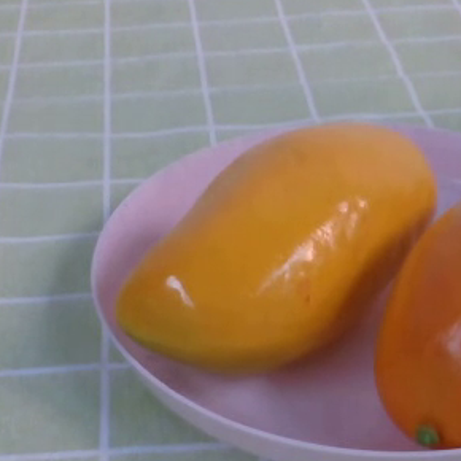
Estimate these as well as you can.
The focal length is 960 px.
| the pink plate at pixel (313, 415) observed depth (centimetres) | 29.0 |
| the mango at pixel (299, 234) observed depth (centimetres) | 27.7 |
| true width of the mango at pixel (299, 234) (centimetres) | 6.3 |
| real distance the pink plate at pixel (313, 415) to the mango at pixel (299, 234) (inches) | 2.2 |
